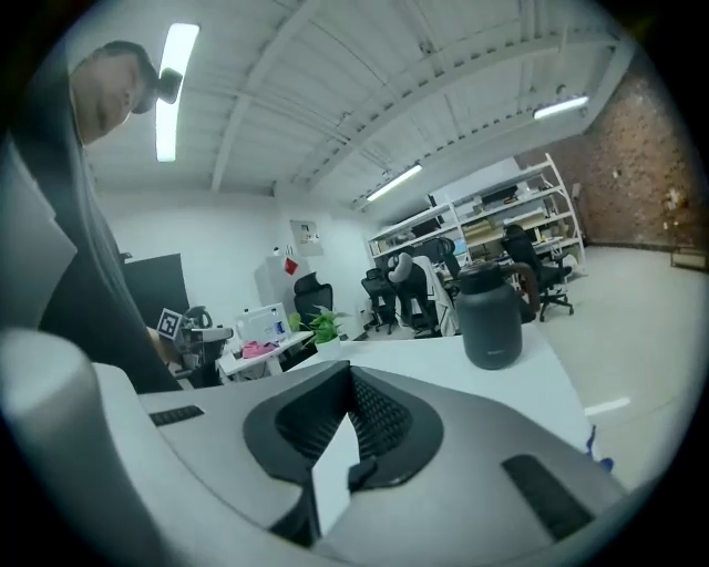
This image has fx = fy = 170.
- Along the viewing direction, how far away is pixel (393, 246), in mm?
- 3993 millimetres
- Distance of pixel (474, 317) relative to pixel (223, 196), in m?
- 2.932 metres
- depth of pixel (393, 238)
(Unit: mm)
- 4170 millimetres
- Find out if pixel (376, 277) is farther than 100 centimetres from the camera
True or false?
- True
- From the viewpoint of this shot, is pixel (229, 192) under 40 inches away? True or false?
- False
